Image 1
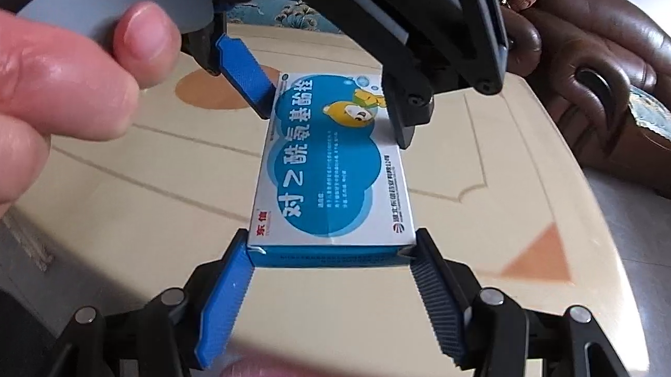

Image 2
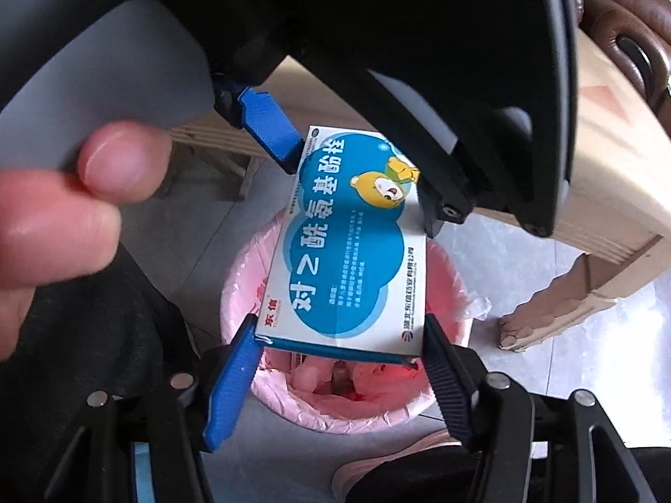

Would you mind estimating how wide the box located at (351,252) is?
Around 5.9 cm across.
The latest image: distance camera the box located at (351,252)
It's 12.0 cm away.
